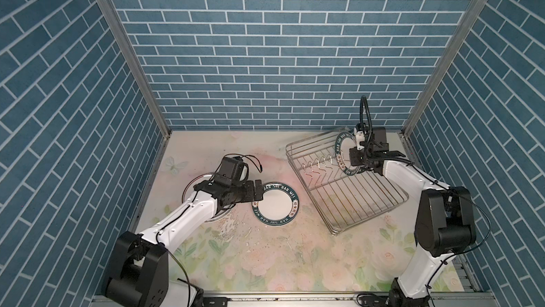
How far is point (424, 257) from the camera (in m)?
0.55
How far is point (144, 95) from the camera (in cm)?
107.8
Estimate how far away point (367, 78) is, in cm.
105.2
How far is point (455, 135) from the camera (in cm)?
93.6
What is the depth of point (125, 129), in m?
0.95
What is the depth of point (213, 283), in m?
0.81
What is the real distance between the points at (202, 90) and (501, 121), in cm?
106.3
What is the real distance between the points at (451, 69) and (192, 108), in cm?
108.6
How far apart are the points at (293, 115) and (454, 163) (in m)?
0.68
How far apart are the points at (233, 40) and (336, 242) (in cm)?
81.4
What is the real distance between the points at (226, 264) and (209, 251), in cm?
7.9
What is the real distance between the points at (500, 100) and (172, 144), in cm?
124.9
